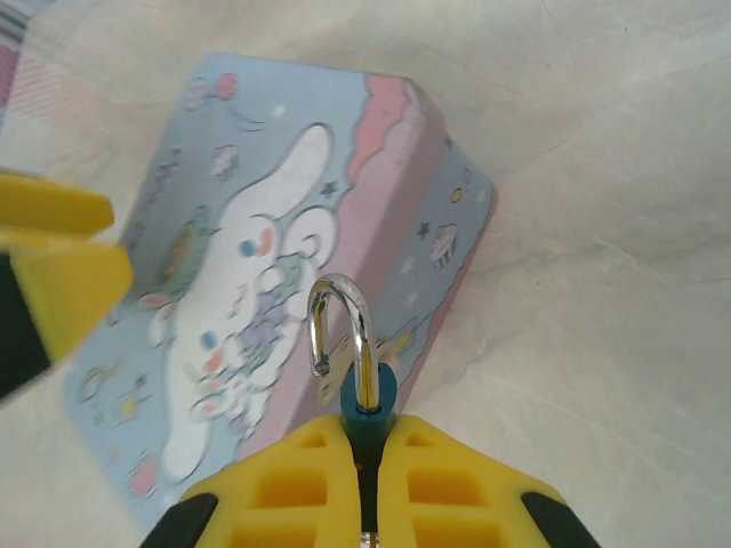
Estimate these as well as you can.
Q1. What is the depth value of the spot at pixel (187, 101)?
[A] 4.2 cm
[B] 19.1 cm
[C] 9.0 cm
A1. [B]

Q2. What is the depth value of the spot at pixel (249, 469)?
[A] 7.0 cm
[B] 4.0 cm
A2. [A]

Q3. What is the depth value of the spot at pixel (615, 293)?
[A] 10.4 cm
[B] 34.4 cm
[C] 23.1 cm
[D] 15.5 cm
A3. [D]

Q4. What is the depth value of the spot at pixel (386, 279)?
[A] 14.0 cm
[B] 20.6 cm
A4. [A]

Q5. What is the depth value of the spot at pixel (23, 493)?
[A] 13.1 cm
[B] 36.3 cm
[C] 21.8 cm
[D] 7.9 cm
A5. [B]

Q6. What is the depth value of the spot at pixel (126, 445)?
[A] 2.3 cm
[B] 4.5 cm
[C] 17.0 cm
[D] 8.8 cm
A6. [C]

